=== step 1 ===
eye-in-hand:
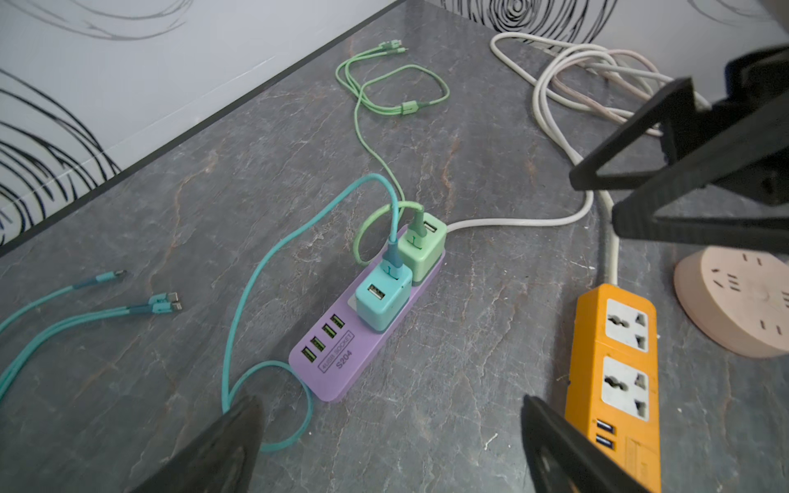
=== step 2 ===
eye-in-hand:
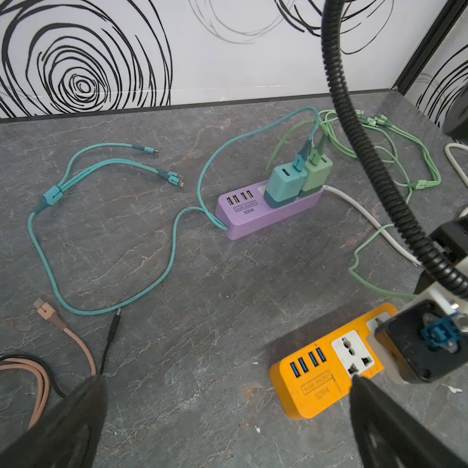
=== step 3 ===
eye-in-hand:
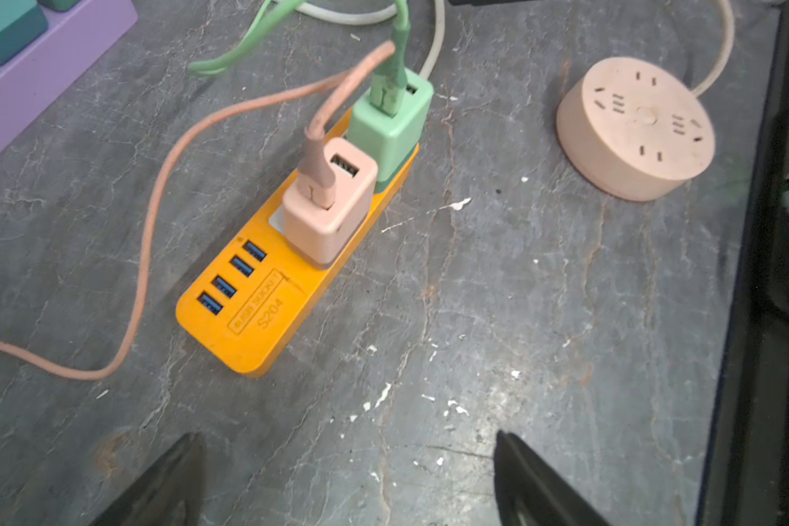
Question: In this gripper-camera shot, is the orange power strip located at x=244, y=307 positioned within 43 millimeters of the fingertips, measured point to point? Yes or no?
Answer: No

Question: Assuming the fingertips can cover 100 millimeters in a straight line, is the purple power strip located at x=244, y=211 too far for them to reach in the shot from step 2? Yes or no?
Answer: Yes

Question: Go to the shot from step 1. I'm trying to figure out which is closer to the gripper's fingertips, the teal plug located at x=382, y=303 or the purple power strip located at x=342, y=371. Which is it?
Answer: The teal plug

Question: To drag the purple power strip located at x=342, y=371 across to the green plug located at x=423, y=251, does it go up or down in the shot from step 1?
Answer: Up

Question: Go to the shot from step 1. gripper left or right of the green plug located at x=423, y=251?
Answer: Left

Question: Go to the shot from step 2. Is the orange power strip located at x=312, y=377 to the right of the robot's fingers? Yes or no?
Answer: Yes

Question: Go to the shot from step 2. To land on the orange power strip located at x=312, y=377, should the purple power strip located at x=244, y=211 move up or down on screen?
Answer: Down

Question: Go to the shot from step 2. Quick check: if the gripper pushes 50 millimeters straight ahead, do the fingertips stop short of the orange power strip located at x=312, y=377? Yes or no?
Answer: Yes

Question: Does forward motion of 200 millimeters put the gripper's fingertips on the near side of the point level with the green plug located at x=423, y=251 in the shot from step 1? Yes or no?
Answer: No

